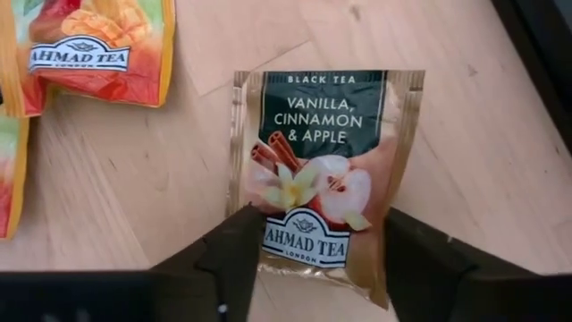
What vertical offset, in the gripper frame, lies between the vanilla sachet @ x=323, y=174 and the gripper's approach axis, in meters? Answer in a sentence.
Measured in the wrist cam image, the vanilla sachet @ x=323, y=174's vertical distance from the end effector's aim line is 0.022 meters up.
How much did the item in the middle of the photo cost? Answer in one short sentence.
The photo doesn't show what it cost, so I can't tell.
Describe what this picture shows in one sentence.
A dark gripper is positioned at a vanilla, cinnamon and apple black tea sachet on a light wooden surface, with brighter orange and red sachets at the left.
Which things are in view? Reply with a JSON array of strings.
["vanilla, cinnamon and apple tea sachet", "orange and red tea sachets", "black gripper fingers", "light wooden surface", "black object at the top right corner"]
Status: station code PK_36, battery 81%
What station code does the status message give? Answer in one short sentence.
The station code is PK_36.
